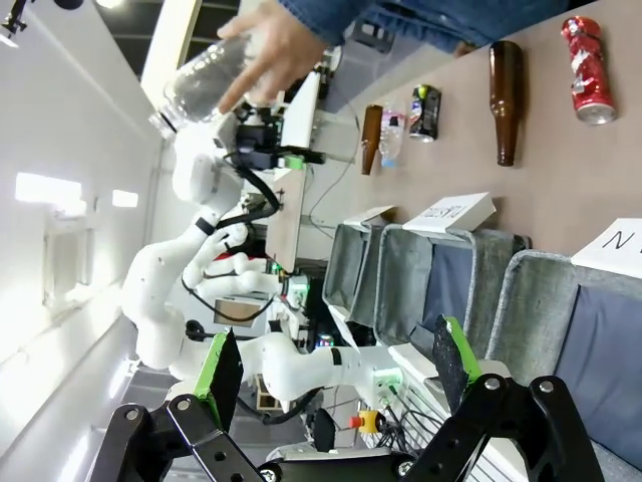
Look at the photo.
1. What's the depth of the grey fabric basket signed CAN at pixel (527,312) in this frame?
1.2 ft
2. is the point at (112,17) closer than 8 ft to the camera
Yes or no?
no
3. How long would a straight line from the point at (567,279) to the grey fabric basket signed CAN at pixel (527,312) be?
0.2 ft
4. distance the point at (112,17) and the point at (77,348)
16.1 ft
5. Could you tell me how far apart the point at (596,325) and the point at (240,313) really are?
7.0 ft
6. How far are the point at (191,50) and the point at (188,414) from each other?
21.0 ft
